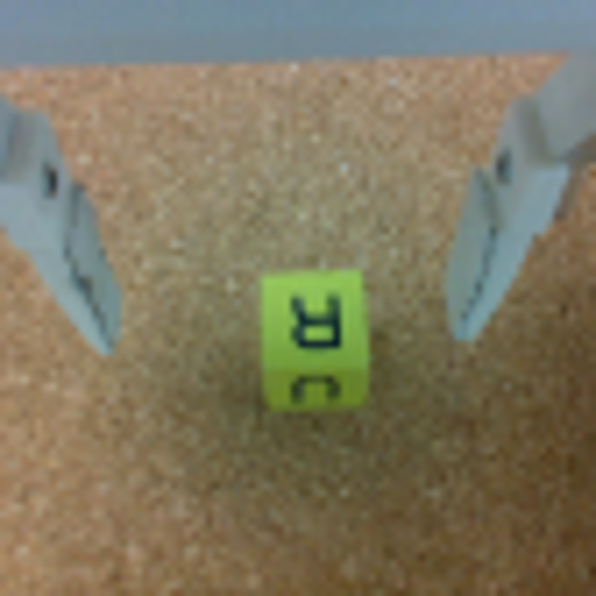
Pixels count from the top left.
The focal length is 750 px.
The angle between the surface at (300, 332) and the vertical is 72 degrees.
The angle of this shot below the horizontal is 60 degrees.
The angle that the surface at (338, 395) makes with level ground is 81 degrees.
